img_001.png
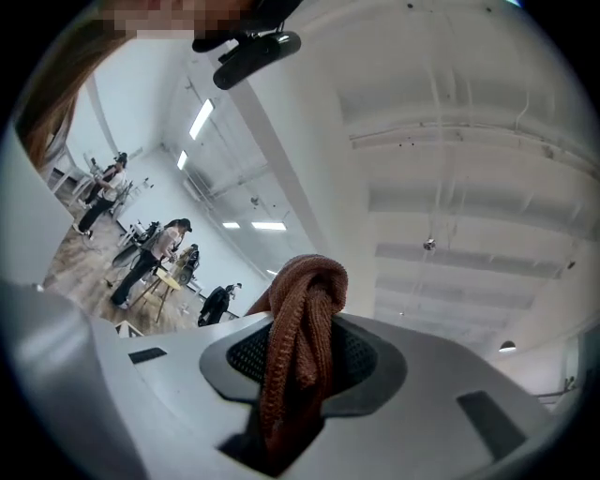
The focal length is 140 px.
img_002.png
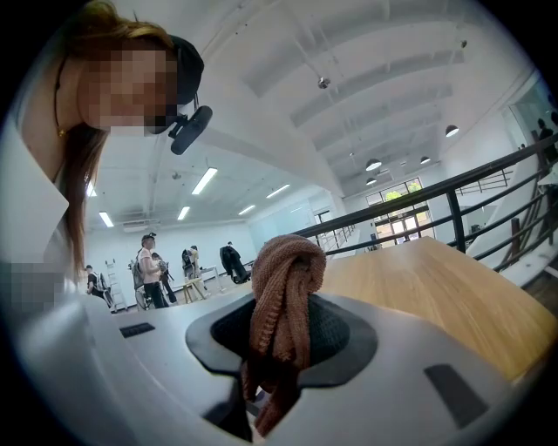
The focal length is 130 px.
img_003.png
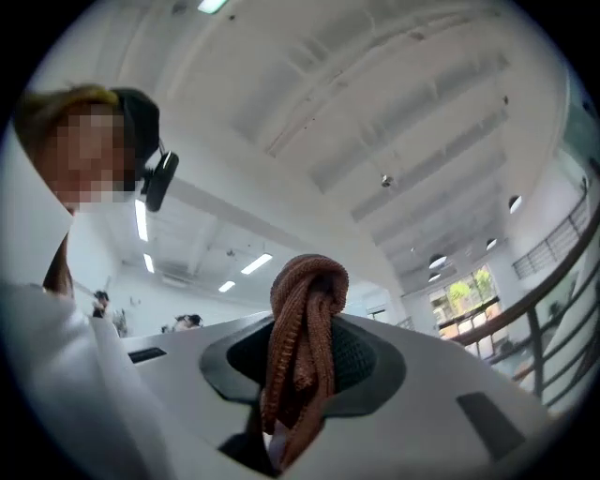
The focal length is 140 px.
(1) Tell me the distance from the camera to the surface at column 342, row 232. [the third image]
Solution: Approximately 2.82 m.
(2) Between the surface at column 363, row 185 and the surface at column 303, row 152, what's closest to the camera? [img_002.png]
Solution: the surface at column 303, row 152
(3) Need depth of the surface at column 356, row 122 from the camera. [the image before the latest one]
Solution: About 3.41 m.
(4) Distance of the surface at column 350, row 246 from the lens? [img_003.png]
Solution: 2.83 m from the camera.
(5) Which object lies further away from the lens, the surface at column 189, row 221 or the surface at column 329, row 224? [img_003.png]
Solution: The surface at column 189, row 221 sits farther back.
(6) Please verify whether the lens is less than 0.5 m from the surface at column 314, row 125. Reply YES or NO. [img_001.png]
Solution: NO
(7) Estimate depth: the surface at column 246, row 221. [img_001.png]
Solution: Somewhere near 6.35 m.
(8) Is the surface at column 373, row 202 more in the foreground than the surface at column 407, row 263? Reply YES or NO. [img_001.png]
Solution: YES
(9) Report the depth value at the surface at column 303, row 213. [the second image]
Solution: It's roughly 6.57 m from the lens.
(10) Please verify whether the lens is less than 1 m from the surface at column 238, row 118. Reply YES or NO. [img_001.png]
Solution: NO
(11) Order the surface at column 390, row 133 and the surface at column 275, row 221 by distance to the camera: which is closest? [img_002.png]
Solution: The surface at column 390, row 133 is closer.
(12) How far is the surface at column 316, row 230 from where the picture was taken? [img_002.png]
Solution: It's roughly 1.02 m from the lens.
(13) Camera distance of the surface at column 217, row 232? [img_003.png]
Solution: The surface at column 217, row 232 sits about 3.70 m away.
